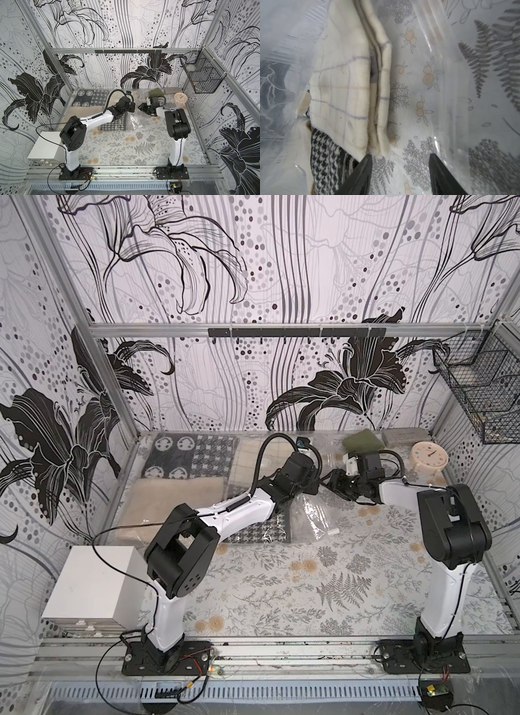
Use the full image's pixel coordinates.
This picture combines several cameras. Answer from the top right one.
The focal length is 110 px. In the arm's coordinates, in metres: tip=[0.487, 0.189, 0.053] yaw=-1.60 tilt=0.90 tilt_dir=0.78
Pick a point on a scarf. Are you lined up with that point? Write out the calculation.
Scarf: pixel (347, 84)
Spot straight below the gripper: (423, 149)
Offset right in the picture ≈ -0.081 m
Offset up in the picture ≈ 0.071 m
Picture right, in the arm's axes = (cos(yaw), sin(yaw)) = (cos(-1.60), sin(-1.60)) = (-0.029, -1.000)
Picture up, in the arm's axes = (-sin(yaw), cos(yaw)) = (1.000, -0.029)
Move = offset right × picture right + offset up × picture up = -0.081 × (-0.029, -1.000) + 0.071 × (1.000, -0.029) = (0.073, 0.079) m
Goal = tip + move = (0.487, 0.189) + (0.073, 0.079) = (0.560, 0.268) m
Distance to move = √(0.073² + 0.079²) = 0.108 m
Lined up (within 0.02 m)? 0.108 ≥ 0.02, so no
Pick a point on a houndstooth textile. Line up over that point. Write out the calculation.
Houndstooth textile: pixel (323, 160)
Spot straight below the gripper: (423, 149)
Offset right in the picture ≈ -0.230 m
Offset up in the picture ≈ -0.065 m
Picture right, in the arm's axes = (cos(yaw), sin(yaw)) = (cos(-1.60), sin(-1.60)) = (-0.029, -1.000)
Picture up, in the arm's axes = (-sin(yaw), cos(yaw)) = (1.000, -0.029)
Move = offset right × picture right + offset up × picture up = -0.230 × (-0.029, -1.000) + (-0.065) × (1.000, -0.029) = (-0.058, 0.232) m
Goal = tip + move = (0.487, 0.189) + (-0.058, 0.232) = (0.429, 0.421) m
Distance to move = √((-0.058)² + 0.232²) = 0.239 m
Lined up before moving (within 0.02 m)? 0.239 ≥ 0.02, so no
